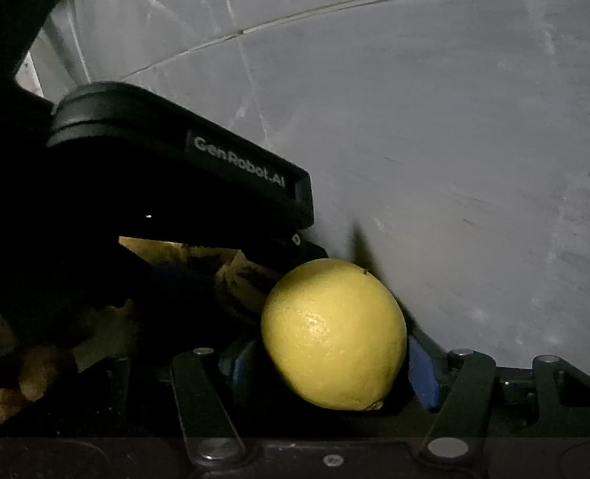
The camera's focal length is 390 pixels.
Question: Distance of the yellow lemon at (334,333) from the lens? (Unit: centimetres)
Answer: approx. 11.4 centimetres

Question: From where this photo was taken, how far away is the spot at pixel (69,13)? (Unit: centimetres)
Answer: approx. 51.7 centimetres

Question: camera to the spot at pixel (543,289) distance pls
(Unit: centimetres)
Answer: approx. 9.5 centimetres

